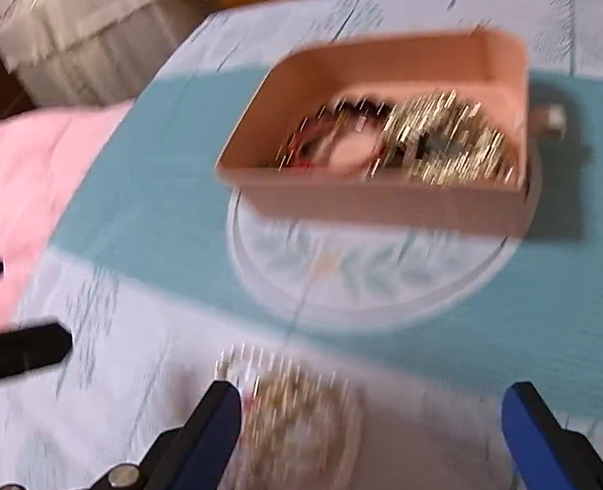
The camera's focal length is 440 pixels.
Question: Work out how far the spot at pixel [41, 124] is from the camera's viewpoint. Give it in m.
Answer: 0.986m

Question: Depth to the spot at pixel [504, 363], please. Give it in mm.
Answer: 178mm

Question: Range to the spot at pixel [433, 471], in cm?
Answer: 16.7cm

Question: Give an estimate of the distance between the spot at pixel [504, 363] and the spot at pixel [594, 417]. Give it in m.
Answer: 0.050m

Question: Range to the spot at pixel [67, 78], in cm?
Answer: 170.4cm

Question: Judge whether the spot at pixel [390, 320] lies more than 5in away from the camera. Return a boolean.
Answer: True

